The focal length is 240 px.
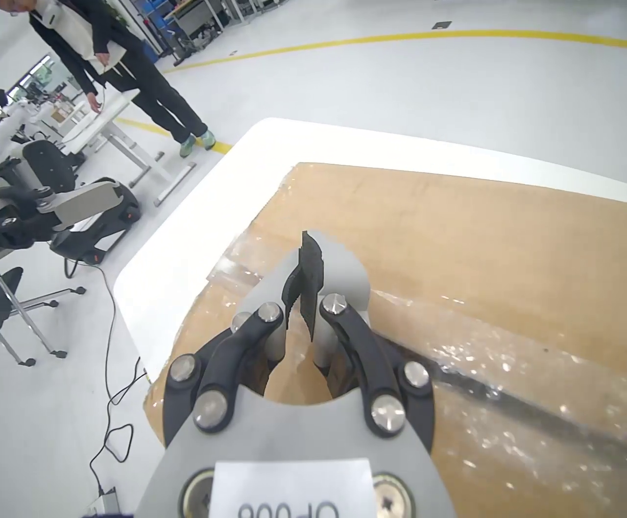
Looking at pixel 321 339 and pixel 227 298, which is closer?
pixel 321 339

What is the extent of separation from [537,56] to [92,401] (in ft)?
9.98

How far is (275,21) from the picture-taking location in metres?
2.99

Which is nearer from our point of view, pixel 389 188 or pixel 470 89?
pixel 389 188

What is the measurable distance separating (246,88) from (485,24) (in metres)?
1.99

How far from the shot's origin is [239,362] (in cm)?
6.8

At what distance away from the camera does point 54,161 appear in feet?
0.75

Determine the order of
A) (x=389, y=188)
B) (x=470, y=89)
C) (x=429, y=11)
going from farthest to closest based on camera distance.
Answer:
(x=429, y=11)
(x=470, y=89)
(x=389, y=188)

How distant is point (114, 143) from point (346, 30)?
2.21 metres

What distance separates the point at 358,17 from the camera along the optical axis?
6.925 feet

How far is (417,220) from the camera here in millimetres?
146

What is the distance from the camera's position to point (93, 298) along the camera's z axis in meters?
1.56

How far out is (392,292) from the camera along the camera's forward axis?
0.13 m

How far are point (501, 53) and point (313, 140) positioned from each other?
1617 mm

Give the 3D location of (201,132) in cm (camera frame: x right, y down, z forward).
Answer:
(-82.4, -89.8, 182.7)

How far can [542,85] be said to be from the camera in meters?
1.04

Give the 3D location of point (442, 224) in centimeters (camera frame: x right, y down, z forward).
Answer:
(8.1, -1.4, 13.8)

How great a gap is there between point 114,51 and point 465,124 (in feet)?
6.45

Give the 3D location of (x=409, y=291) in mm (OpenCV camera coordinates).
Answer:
(56, 24, 126)

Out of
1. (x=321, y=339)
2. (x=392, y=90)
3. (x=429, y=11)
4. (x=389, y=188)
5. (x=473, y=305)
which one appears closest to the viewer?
(x=321, y=339)

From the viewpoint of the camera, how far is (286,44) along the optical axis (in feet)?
7.98

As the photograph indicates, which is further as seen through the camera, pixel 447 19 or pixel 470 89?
pixel 447 19

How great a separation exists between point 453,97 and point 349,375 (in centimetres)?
162.6
